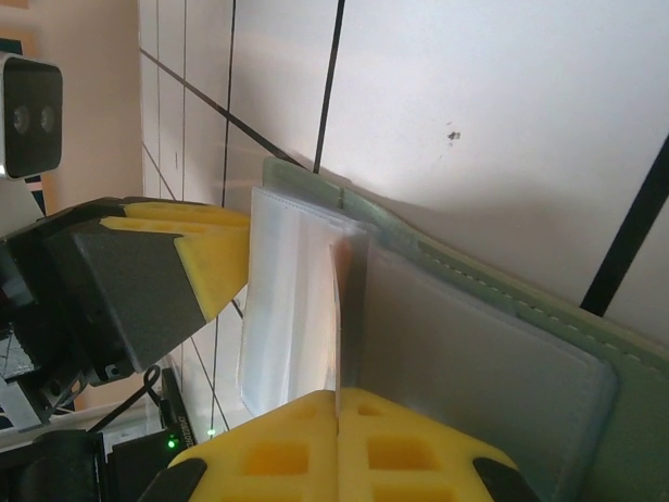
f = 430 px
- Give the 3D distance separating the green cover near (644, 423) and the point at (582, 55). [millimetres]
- 60 millimeters.
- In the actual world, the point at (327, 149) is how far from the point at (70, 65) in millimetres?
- 470 millimeters.
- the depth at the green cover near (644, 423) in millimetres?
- 67 millimeters.
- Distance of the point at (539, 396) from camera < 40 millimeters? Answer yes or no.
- No.
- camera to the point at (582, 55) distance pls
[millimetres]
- 71 millimeters.
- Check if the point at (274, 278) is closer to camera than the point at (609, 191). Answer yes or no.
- No.
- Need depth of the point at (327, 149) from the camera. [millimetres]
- 142 millimeters.
